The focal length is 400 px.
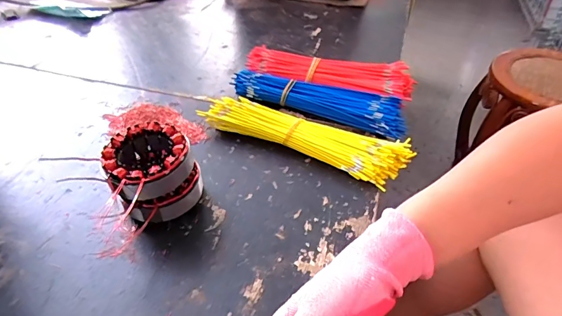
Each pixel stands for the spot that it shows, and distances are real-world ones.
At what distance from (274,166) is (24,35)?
0.595 meters

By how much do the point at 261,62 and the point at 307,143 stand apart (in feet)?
0.638

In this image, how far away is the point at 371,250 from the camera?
0.254m

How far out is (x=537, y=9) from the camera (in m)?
1.770

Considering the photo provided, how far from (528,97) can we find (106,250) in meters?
0.955

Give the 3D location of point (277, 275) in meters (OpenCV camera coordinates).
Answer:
(-0.003, 0.110, 0.374)

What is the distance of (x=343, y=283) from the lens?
0.239 metres

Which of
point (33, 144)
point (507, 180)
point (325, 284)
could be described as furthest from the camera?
point (33, 144)

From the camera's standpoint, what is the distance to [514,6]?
2247mm

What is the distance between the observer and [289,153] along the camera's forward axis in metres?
0.511

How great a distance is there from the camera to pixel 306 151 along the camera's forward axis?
49.7cm

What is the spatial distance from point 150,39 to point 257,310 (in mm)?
588

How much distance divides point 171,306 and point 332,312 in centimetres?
18.6

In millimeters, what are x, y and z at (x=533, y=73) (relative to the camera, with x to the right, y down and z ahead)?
(638, -213, 1005)

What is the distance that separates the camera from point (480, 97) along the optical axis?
1.061 m

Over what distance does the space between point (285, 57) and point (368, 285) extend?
45.6 centimetres

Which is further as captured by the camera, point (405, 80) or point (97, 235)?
point (405, 80)

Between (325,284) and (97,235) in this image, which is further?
(97,235)

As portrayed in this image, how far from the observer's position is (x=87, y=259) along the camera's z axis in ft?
1.288

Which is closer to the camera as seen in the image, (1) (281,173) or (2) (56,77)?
(1) (281,173)

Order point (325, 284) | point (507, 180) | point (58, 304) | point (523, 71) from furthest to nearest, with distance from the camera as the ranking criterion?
1. point (523, 71)
2. point (58, 304)
3. point (507, 180)
4. point (325, 284)

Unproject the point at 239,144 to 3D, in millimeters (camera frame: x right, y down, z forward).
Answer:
(-54, -17, 520)

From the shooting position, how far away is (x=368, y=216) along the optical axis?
0.425 meters
